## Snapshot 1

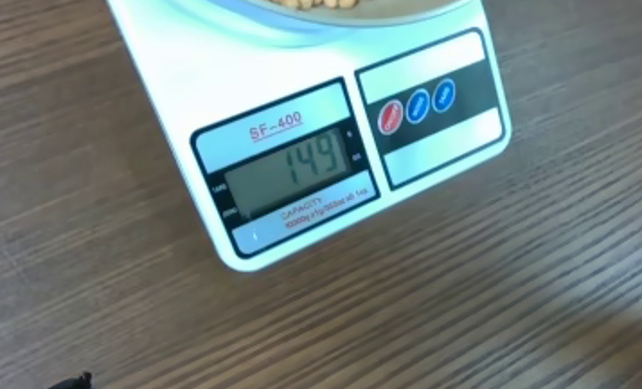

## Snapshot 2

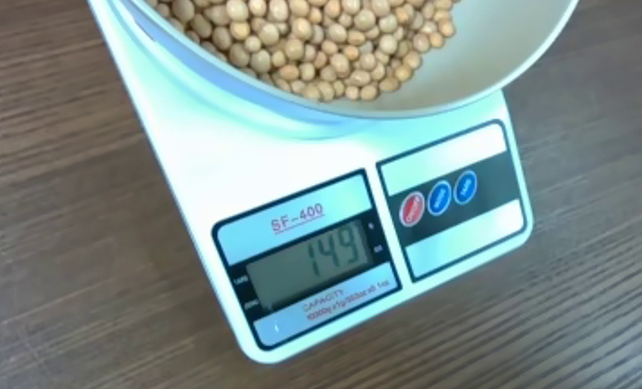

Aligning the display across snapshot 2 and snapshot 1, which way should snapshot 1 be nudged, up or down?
Down.
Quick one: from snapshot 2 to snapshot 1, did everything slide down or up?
Up.
